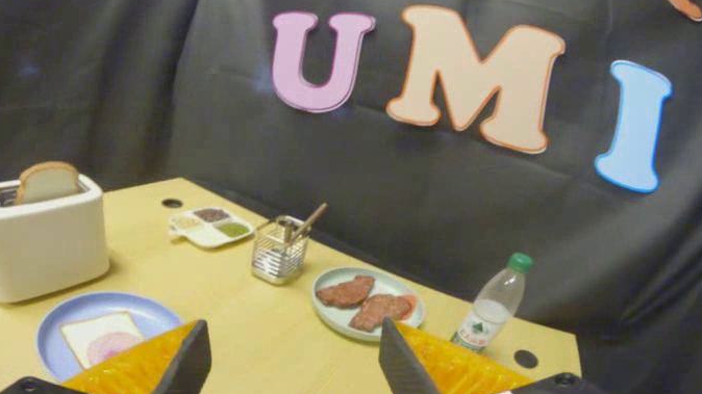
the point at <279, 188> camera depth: 919 millimeters
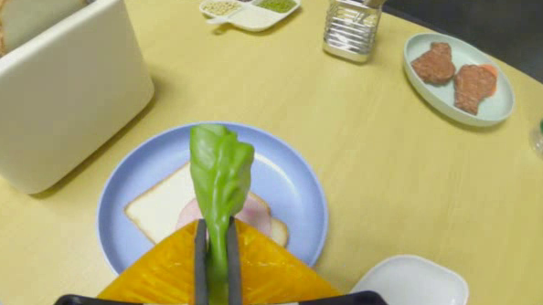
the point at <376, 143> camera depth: 345 millimeters
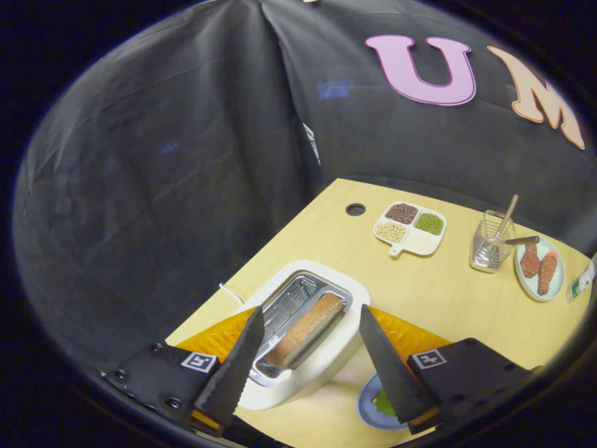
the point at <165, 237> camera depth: 512 millimeters
